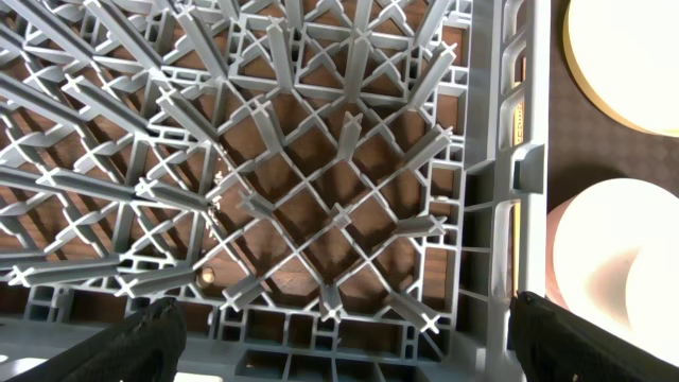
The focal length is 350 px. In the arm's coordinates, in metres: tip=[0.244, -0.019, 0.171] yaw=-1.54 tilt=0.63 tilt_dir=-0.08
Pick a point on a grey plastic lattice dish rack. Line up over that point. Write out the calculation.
Grey plastic lattice dish rack: pixel (98, 51)
Where the gripper would land: (322, 273)
Offset right in the picture ≈ -0.181 m
Offset up in the picture ≈ 0.170 m
Picture right, in the arm's axes = (cos(yaw), sin(yaw)) = (cos(-1.54), sin(-1.54)) = (0.031, -1.000)
Picture up, in the arm's axes = (-sin(yaw), cos(yaw)) = (1.000, 0.031)
Move = offset right × picture right + offset up × picture up = -0.181 × (0.031, -1.000) + 0.170 × (1.000, 0.031) = (0.164, 0.186) m
Target = tip + move = (0.244, -0.019) + (0.164, 0.186) = (0.408, 0.167) m
Length of the move = √(0.164² + 0.186²) = 0.248 m
Already lined up (within 0.02 m)? 0.248 ≥ 0.02, so no
